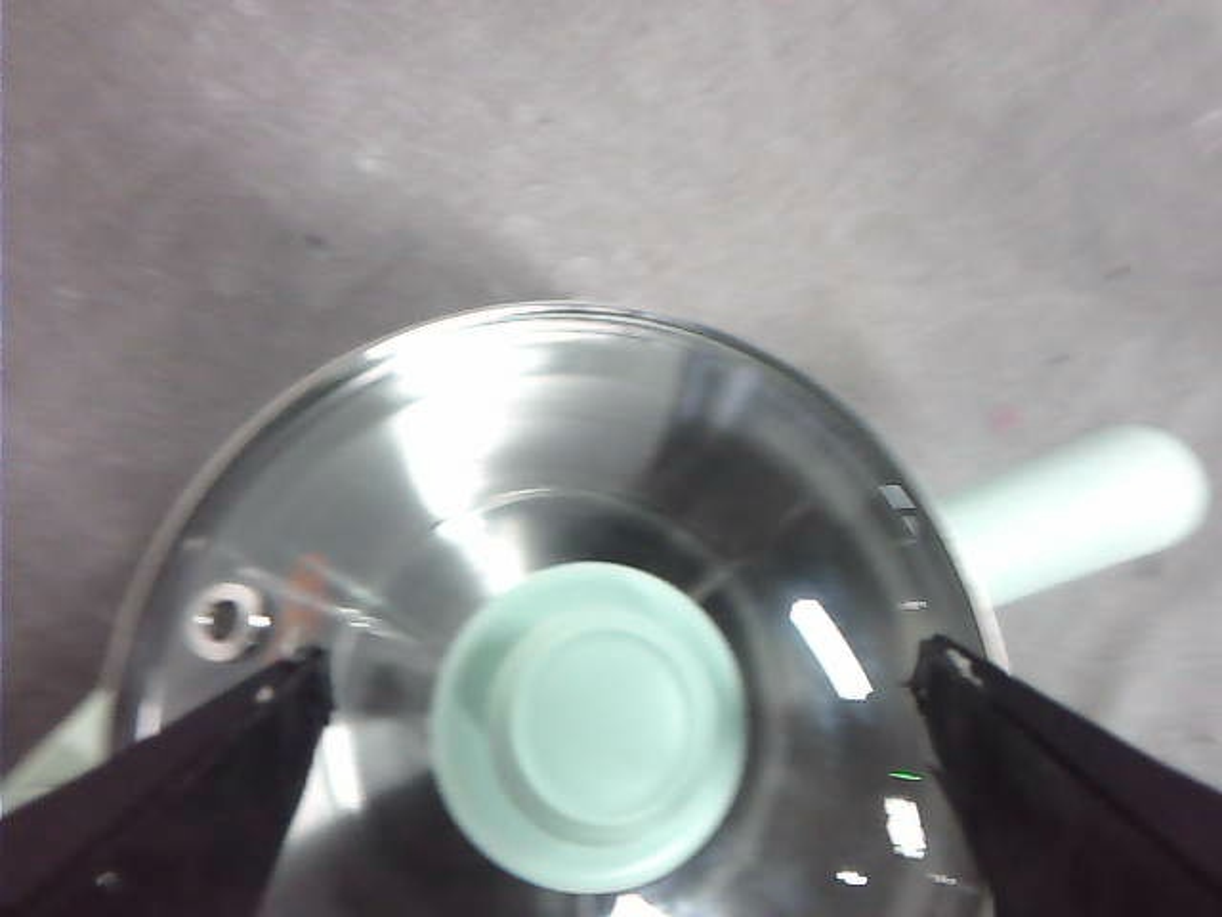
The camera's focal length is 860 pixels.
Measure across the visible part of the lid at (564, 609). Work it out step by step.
Actual size: about 15.1 cm
Edges: (127, 607), (973, 612)
Size in pixels = sqrt((973 - 127)^2 + (612 - 607)^2) = 846 px
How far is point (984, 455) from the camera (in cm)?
33.6
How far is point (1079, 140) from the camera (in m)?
0.382
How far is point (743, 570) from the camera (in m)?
0.185
